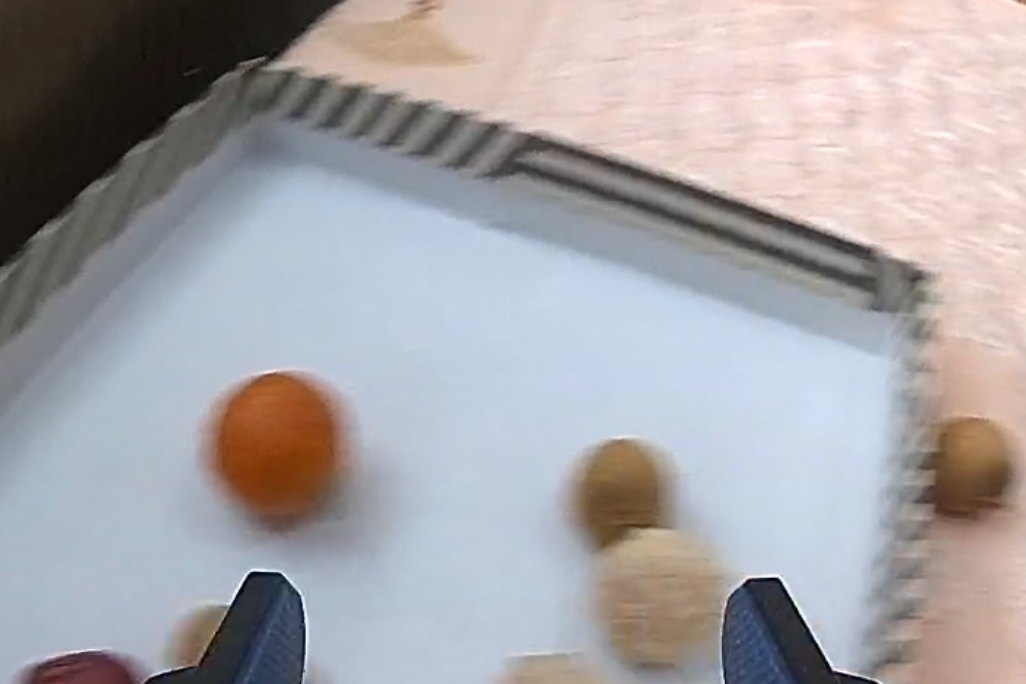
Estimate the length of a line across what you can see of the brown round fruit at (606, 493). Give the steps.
Physical size ≈ 2.2 cm
Edge pixels: (573, 507), (663, 470)
Size in pixels = √((663 - 573)² + (507 - 470)²) = 97 px
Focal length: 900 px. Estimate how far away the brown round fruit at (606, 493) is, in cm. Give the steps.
Depth = focal length · physical size / size in pixels = 900 · 2.2 / 97 = 20.4 cm
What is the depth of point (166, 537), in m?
0.196
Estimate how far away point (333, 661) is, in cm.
18.1
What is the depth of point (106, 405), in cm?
21.8
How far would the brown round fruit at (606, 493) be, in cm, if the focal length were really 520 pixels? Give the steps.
Depth = focal length · physical size / size in pixels = 520 · 2.2 / 97 = 11.8 cm
